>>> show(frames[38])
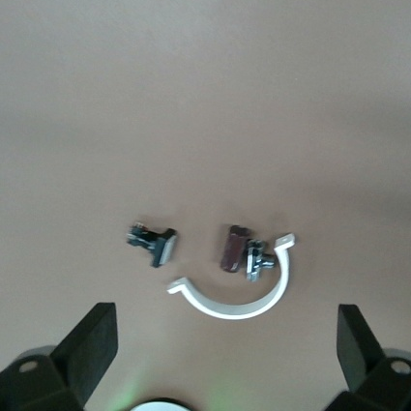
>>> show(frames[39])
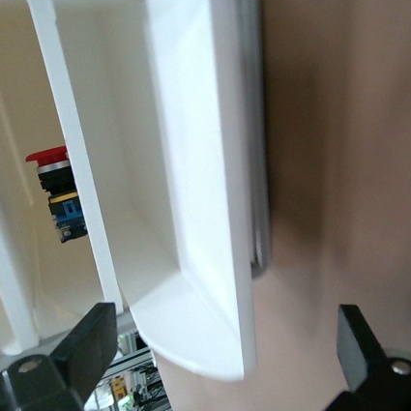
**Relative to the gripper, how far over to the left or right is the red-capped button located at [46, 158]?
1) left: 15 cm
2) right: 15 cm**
1

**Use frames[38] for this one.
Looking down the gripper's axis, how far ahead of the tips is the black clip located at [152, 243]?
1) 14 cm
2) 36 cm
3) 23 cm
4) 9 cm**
2

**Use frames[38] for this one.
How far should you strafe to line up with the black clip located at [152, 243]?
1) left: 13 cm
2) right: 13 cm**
1

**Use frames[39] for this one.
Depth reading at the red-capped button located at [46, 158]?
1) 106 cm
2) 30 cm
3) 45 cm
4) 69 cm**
2

